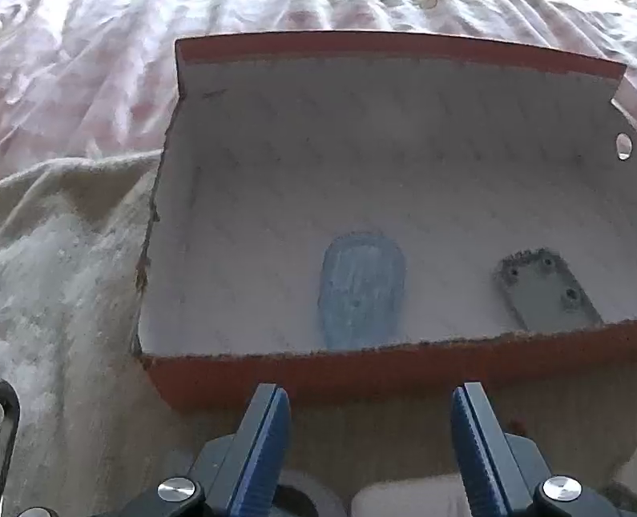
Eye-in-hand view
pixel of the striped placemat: Can't see any striped placemat.
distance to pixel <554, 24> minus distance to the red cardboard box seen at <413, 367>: 29.1 centimeters.
